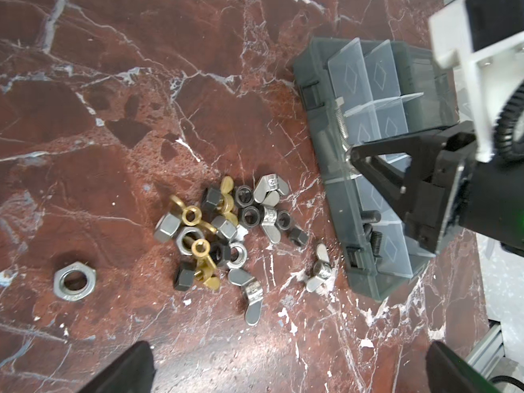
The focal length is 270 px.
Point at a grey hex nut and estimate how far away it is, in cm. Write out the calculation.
Location: (170, 222)
Endpoints: (159, 242), (174, 214)
Span in pixels = √((174 − 159)² + (242 − 214)²) = 32 px
Real span ≈ 2.5 cm
Depth = focal length × real span ÷ span in pixels = 270 × 2.5 ÷ 32 = 21.1 cm
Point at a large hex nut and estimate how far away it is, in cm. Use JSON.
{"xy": [73, 278], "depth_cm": 20.0}
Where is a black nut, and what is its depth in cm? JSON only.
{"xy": [186, 274], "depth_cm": 22.7}
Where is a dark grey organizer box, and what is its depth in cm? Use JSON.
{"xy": [372, 281], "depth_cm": 32.3}
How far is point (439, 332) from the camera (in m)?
0.492
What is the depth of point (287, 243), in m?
0.313
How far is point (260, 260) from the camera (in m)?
0.291
